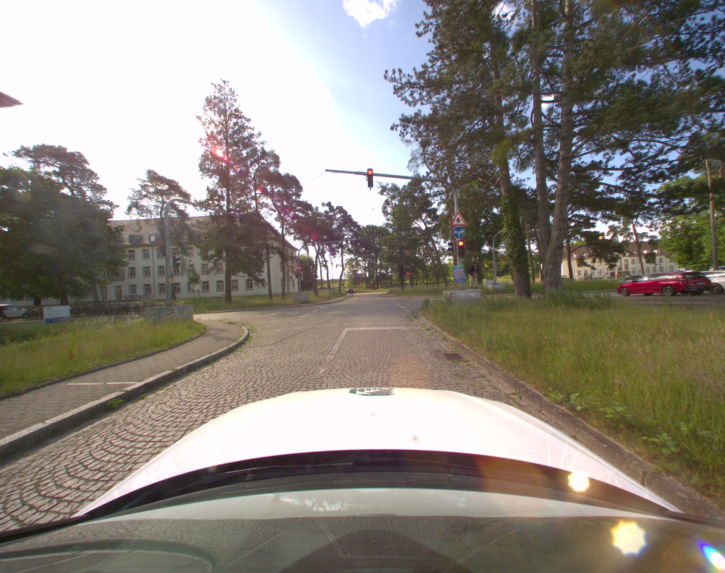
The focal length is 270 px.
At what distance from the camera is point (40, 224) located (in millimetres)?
24226

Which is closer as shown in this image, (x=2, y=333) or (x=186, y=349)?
(x=186, y=349)

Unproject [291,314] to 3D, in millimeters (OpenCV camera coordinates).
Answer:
(-4933, 1882, 17459)

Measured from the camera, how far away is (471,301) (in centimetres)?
1136

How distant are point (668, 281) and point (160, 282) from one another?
70.3 metres

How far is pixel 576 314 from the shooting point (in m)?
7.56

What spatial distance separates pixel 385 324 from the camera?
10806 mm

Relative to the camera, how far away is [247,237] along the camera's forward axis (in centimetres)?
3055

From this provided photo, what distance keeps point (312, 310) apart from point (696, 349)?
59.6 ft

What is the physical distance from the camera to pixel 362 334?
8.68 m

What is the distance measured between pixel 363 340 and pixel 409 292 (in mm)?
31692

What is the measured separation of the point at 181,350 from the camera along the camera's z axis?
7.32 meters

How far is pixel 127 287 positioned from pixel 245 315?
53.2 metres

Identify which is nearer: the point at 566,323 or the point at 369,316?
the point at 566,323

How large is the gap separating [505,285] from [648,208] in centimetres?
1660

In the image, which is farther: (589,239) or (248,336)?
(589,239)

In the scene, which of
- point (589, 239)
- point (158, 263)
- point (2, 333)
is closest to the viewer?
point (2, 333)

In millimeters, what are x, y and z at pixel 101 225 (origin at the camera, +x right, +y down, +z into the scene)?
(-24822, -5515, 25345)

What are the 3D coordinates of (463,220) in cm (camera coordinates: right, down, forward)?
(472, -309, 1328)

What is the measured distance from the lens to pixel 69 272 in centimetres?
2820

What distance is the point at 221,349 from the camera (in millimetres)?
7315

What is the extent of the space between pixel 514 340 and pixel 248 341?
7.97 m

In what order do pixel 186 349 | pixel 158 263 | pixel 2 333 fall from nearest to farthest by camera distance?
pixel 186 349
pixel 2 333
pixel 158 263
